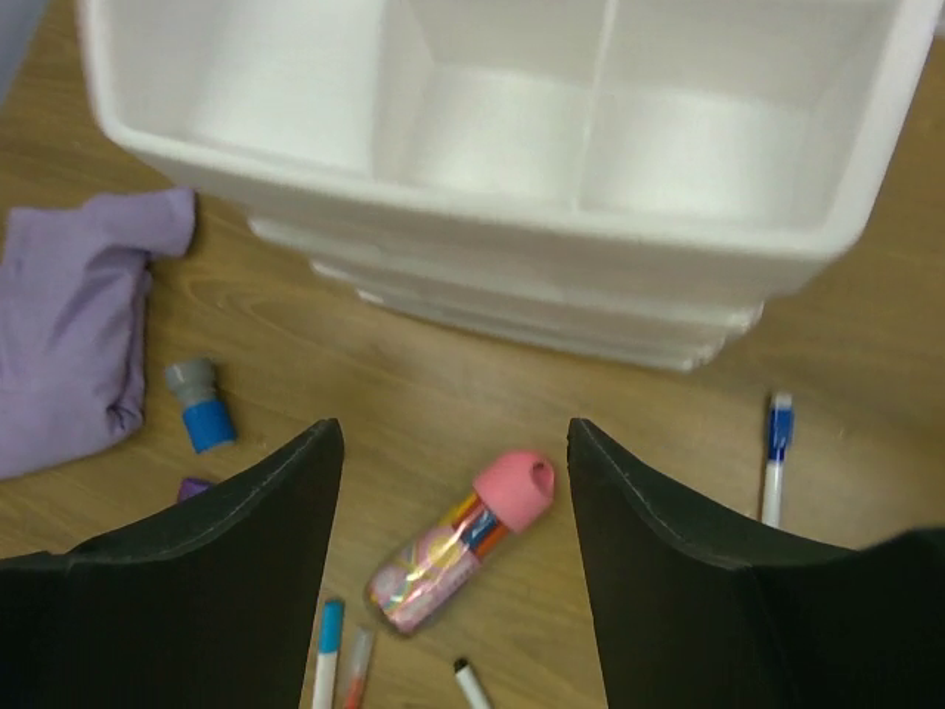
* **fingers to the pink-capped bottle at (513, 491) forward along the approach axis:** 75 mm
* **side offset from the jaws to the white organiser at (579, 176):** 39 mm to the right
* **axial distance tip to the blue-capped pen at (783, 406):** 114 mm
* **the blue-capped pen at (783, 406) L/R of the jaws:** Right
